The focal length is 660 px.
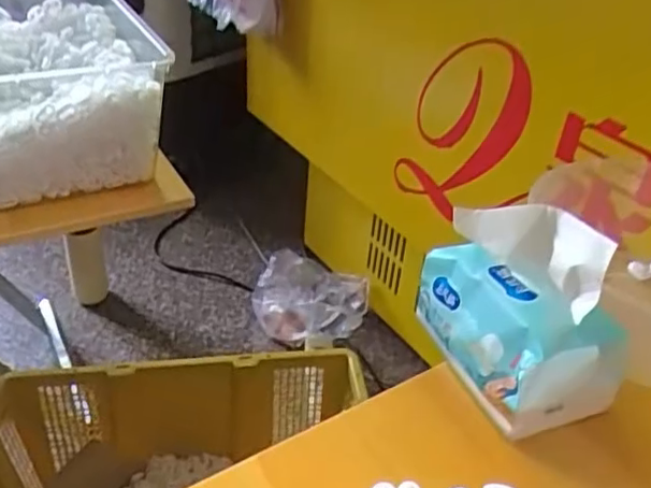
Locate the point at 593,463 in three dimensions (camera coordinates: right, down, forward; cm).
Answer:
(18.7, 15.3, 46.1)

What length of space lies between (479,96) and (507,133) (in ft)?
0.209

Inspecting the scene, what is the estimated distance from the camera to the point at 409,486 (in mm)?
425

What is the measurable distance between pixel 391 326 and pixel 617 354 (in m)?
0.824

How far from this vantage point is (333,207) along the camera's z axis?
4.093 ft

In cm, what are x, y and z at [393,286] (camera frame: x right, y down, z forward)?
(12.8, 8.0, 124.3)

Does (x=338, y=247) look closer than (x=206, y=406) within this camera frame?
No

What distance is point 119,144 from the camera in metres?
0.680

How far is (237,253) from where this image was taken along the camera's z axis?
149.0 centimetres

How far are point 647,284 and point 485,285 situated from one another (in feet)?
0.711

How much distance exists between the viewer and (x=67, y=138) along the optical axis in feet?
2.150

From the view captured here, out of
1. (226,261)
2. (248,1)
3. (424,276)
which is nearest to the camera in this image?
(424,276)

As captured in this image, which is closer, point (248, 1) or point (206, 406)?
point (206, 406)

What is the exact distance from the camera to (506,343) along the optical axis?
1.495 feet

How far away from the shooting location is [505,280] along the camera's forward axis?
19.00 inches

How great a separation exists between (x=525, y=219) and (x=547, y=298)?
0.058 meters

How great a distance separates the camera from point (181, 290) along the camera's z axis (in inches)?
53.42

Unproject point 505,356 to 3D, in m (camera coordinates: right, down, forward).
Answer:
(0.125, 0.078, 0.457)

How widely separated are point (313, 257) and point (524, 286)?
937 mm

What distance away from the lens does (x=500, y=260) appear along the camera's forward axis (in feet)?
1.646

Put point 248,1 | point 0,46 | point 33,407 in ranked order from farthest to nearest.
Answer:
point 248,1 > point 33,407 > point 0,46

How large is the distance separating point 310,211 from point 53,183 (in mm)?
695

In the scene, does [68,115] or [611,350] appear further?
[68,115]
